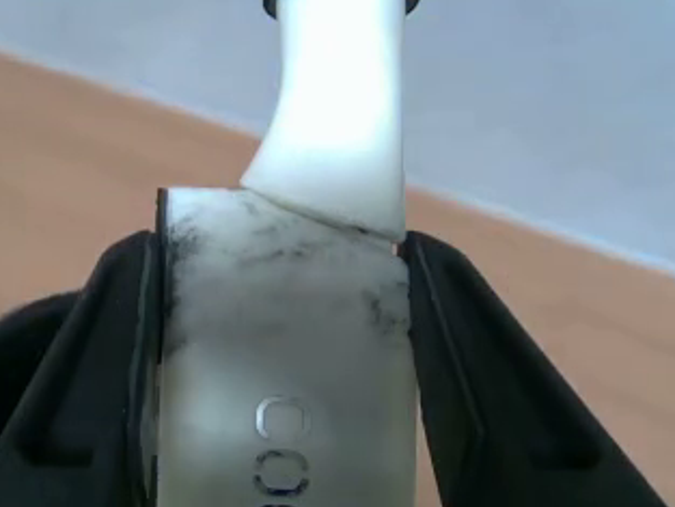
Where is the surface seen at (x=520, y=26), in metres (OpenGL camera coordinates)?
(0.147, 0.187, -0.615)

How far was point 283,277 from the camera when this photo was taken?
12.5 cm

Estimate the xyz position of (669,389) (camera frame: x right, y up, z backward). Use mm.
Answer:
(257, -108, -595)

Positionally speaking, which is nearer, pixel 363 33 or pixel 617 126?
pixel 363 33

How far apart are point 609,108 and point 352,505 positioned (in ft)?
1.904

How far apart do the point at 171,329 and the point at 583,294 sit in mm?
597

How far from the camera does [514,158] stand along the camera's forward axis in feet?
2.263

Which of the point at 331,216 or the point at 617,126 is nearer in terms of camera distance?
the point at 331,216

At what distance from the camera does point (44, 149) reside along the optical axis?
2.378ft

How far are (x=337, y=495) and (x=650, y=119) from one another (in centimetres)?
58.5

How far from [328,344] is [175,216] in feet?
0.118

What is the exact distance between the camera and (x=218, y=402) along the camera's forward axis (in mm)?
117

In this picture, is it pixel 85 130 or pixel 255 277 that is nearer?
pixel 255 277

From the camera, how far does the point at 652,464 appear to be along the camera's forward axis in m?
0.538

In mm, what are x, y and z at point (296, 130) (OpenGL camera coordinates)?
(-8, 23, -132)

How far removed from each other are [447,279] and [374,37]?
49 millimetres

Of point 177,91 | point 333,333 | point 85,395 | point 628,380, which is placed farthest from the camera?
point 177,91

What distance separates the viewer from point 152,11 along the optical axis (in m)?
0.730

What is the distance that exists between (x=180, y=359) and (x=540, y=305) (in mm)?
564

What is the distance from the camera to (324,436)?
12.0 centimetres

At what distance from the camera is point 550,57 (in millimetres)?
621

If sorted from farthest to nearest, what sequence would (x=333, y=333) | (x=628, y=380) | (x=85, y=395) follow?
(x=628, y=380), (x=333, y=333), (x=85, y=395)

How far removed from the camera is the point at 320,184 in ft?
0.428
